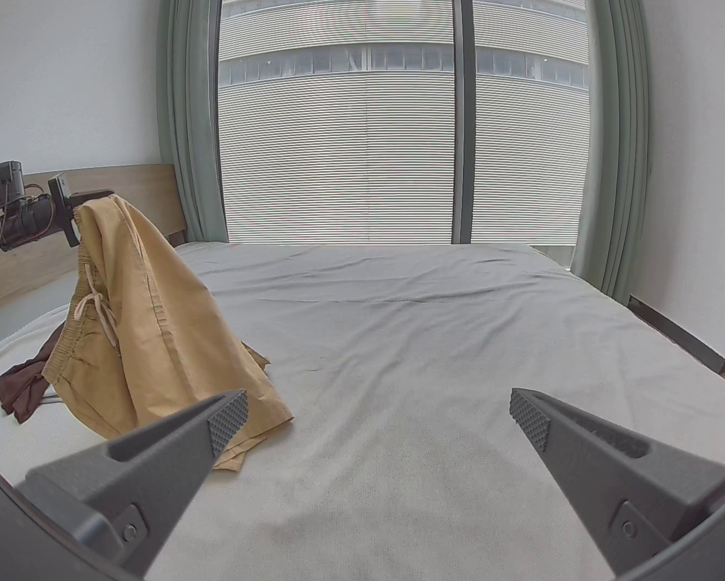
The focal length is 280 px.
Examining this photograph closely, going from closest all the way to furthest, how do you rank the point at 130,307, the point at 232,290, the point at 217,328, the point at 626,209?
the point at 130,307 → the point at 217,328 → the point at 232,290 → the point at 626,209

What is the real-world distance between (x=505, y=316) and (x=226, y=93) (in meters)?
1.810

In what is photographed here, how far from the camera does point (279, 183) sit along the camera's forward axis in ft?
4.959

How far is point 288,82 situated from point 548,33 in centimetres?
151.6

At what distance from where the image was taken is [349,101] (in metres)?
1.318

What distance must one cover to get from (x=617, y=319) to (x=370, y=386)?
28.13 inches

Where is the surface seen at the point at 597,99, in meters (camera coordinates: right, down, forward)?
(1.221, -0.949, 0.966)

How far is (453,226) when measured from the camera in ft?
4.938

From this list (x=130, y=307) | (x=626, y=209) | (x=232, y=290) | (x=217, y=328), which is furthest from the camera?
(x=626, y=209)

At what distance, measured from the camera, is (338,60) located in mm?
1232

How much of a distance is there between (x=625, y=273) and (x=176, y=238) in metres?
2.610

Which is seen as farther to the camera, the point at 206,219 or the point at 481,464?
the point at 206,219

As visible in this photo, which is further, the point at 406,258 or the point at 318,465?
the point at 406,258

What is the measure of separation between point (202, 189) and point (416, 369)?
4.882ft

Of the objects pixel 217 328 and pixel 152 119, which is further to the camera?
pixel 152 119

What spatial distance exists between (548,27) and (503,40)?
1.072 feet

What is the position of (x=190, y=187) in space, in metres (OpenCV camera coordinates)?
(-0.983, -0.554, 1.397)

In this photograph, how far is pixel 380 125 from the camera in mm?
1361

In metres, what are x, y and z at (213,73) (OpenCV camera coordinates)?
(-0.897, -1.223, 1.251)

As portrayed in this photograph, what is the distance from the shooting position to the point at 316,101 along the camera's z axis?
132.9cm

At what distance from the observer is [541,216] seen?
4.497ft

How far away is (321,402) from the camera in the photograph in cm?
48.9

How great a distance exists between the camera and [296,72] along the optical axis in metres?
1.267
